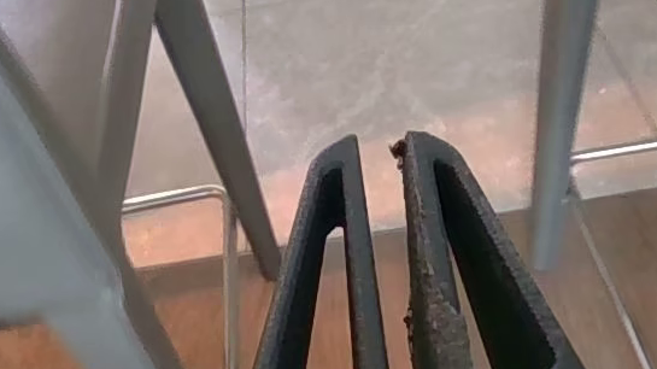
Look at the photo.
* **pixel <160, 274> camera distance:** 1.053 meters
* **lens-to-pixel <359, 93> distance:** 1.257 meters
* **measured depth of pixel <199, 333>:** 0.979 meters
* **pixel <10, 290> observed depth:** 0.338 meters
* **lens-to-pixel <286, 5> distance:** 1.465 meters
* **distance from camera to pixel <250, 25>:** 1.430 meters
* **depth of pixel <116, 86>:** 0.421 meters
